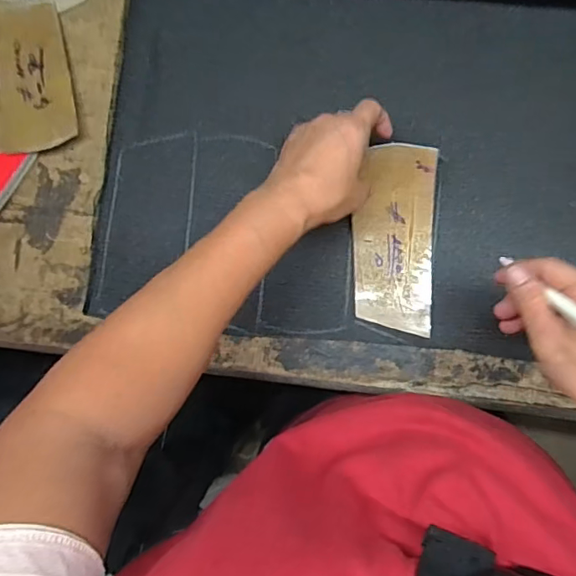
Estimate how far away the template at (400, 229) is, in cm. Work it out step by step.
Opposite edges: (396, 142), (389, 329)
True span ≈ 16.5 cm
Span in pixels = sqrt((396 - 389)^2 + (329 - 142)^2) = 187 px
Focal length ≈ 510 px
Distance from the camera = focal length * true span / span in pixels = 510 * 16.5 / 187 = 45.0 cm
